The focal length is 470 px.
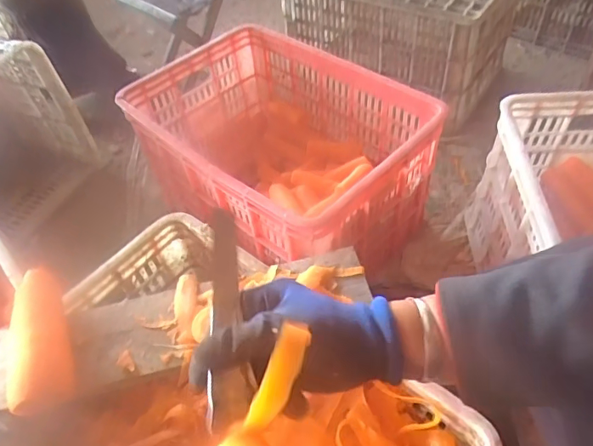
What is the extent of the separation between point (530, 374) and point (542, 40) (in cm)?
127.9

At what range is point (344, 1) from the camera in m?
1.047

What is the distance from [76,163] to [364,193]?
85.9cm

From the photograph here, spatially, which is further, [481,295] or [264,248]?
[264,248]

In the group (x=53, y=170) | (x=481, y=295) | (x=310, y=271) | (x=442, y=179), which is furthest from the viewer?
(x=53, y=170)

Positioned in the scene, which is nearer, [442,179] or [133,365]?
[133,365]

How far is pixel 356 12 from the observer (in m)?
1.106

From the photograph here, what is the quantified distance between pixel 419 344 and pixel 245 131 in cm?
81.4

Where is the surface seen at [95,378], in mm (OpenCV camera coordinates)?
(-214, 165, 506)

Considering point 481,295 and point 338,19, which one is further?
point 338,19

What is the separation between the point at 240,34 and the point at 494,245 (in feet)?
2.153

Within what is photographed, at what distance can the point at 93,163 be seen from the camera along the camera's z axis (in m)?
1.192

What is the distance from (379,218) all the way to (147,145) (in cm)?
45.7

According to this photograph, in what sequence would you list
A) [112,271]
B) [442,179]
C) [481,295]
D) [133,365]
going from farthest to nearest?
[442,179], [112,271], [133,365], [481,295]

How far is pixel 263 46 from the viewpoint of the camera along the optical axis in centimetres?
100.4

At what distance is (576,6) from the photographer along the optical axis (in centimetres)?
123.6

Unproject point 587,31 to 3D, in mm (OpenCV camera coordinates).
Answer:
(759, -500, 1236)

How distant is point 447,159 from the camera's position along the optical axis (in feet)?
3.624

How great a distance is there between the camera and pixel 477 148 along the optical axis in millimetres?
1138

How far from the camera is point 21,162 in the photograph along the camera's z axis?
1186mm

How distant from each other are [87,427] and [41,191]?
2.552 ft

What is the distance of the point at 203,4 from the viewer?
4.055 feet

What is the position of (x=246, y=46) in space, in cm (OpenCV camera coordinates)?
(-10.7, -37.9, 102.0)
